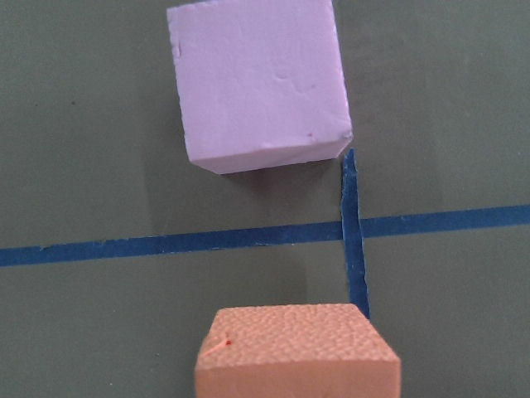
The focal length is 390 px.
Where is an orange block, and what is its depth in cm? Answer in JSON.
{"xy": [320, 350], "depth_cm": 10.5}
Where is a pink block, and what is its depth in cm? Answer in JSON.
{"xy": [258, 68], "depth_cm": 14.3}
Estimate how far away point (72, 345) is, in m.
0.20
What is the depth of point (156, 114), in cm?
20.6
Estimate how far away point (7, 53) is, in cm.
21.3
